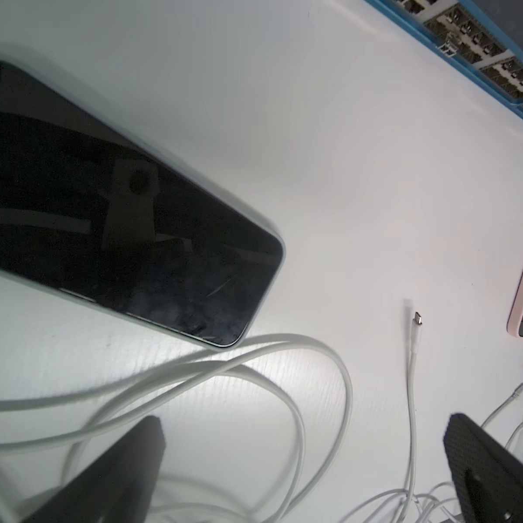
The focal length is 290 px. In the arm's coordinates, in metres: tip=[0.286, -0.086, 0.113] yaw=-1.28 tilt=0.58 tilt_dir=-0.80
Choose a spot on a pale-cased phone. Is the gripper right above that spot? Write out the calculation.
Pale-cased phone: pixel (84, 203)
Spot straight below the gripper: (226, 324)
Offset right in the picture ≈ -0.059 m
Offset up in the picture ≈ 0.066 m
Picture right, in the arm's axes = (cos(yaw), sin(yaw)) = (cos(-1.28), sin(-1.28)) = (0.287, -0.958)
Picture up, in the arm's axes = (-sin(yaw), cos(yaw)) = (0.958, 0.287)
Move = offset right · picture right + offset up · picture up = -0.059 · (0.287, -0.958) + 0.066 · (0.958, 0.287) = (0.046, 0.075) m
Target = tip + move = (0.286, -0.086) + (0.046, 0.075) = (0.332, -0.011) m
Distance to move = √(0.046² + 0.075²) = 0.088 m
Lined up (within 0.02 m)? 0.088 ≥ 0.02, so no
